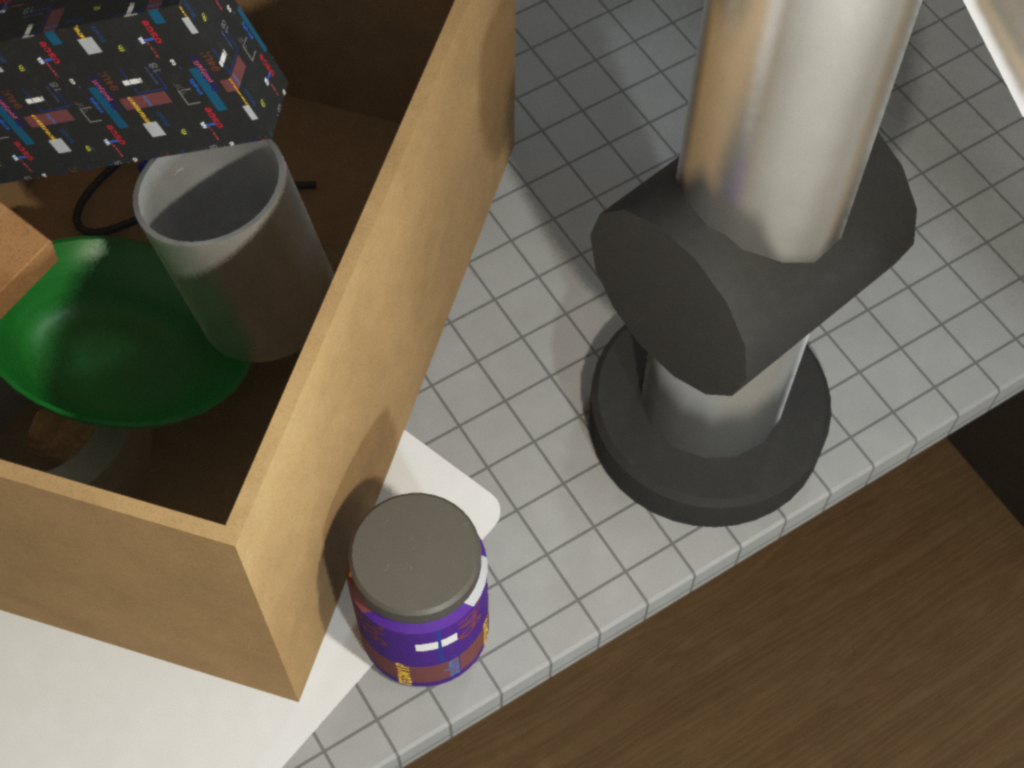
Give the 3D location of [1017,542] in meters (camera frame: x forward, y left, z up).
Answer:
(1.827, -0.622, -0.195)

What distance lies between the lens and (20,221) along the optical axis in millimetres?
792

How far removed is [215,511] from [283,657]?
0.142m

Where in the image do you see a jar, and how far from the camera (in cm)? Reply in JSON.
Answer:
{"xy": [419, 588], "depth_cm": 72.5}

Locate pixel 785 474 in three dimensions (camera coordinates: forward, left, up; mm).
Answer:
(841, -155, -51)

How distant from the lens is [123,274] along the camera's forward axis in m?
0.884

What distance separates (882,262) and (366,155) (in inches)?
15.73

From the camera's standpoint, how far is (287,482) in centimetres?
67.0

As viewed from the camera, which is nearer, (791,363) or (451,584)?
(451,584)

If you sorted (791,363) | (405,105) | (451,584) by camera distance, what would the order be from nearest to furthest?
(451,584) < (791,363) < (405,105)

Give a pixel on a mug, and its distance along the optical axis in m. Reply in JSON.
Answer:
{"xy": [247, 268], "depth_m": 0.774}

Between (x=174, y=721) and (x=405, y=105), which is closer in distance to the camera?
(x=174, y=721)

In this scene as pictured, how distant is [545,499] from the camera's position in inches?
34.31

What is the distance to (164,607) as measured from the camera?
0.730 metres

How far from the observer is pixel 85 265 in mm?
876

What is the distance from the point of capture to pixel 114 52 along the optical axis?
0.727 m

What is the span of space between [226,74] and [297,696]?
1.085 feet

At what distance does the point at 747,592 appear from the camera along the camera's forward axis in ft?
5.884

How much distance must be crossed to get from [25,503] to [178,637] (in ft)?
0.479
